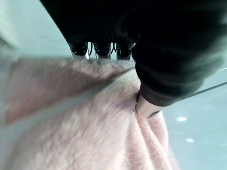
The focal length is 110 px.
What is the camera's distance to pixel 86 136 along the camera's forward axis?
0.385ft

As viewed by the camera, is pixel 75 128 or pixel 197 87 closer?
pixel 197 87

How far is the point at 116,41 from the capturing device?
6.8 cm

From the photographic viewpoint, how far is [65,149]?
116 mm

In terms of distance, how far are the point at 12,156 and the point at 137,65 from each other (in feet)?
0.651

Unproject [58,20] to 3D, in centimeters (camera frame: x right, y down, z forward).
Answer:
(-3.2, -4.0, 6.2)

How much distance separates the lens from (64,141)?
12.1 cm

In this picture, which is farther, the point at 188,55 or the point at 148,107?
the point at 148,107

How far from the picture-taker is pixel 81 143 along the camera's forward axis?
115 millimetres

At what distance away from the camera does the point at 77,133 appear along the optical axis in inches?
4.67

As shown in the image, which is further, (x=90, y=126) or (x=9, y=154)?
(x=9, y=154)

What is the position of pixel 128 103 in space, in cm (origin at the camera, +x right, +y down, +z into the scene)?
(1.5, 1.4, 12.5)

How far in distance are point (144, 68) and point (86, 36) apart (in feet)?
0.136

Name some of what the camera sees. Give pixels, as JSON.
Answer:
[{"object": "cloth", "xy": [81, 120]}]

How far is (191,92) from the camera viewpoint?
0.286 ft

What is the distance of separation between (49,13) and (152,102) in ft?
0.311

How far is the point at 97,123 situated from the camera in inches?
4.84
